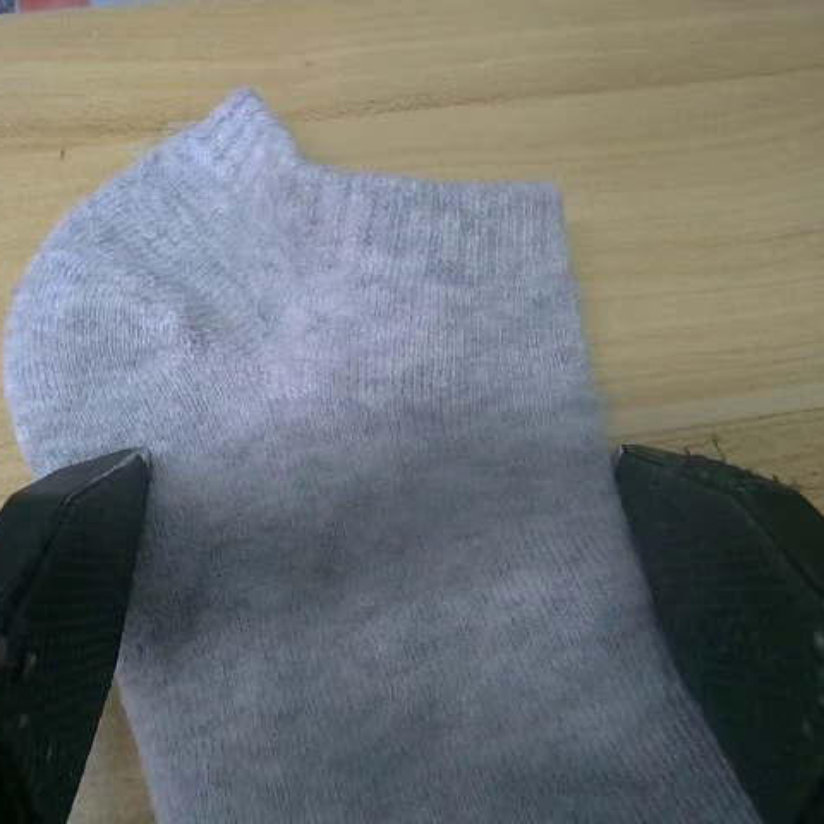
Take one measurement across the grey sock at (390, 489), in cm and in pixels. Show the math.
Real span ≈ 7.1 cm
Opposite edges: (137, 570), (600, 423)
Apparent span = √((600 - 137)² + (570 - 423)²) = 486 px
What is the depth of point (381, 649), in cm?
8.8
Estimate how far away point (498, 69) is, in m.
0.14
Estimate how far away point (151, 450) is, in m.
0.10
